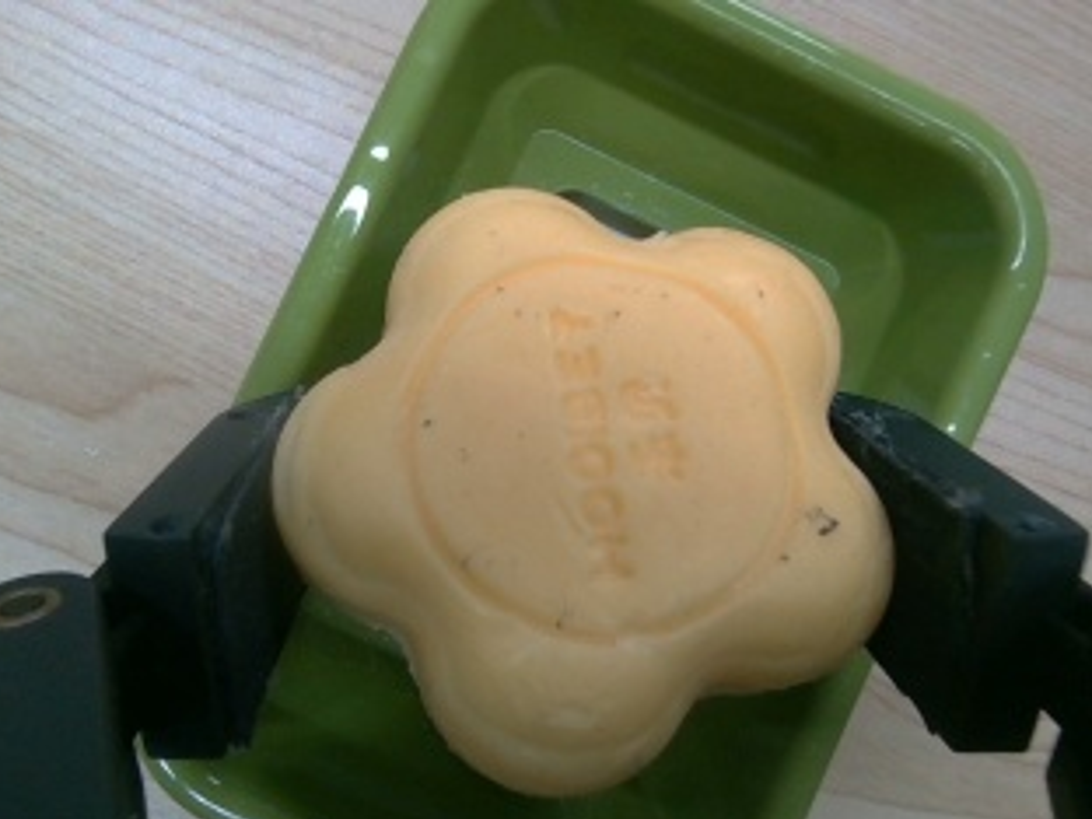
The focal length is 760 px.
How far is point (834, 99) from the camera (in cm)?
10.3
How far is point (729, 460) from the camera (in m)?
0.066
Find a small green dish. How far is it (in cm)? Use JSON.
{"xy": [673, 110], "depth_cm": 11.9}
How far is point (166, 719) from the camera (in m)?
0.071
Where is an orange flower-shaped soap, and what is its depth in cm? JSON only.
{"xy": [575, 498], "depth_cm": 6.6}
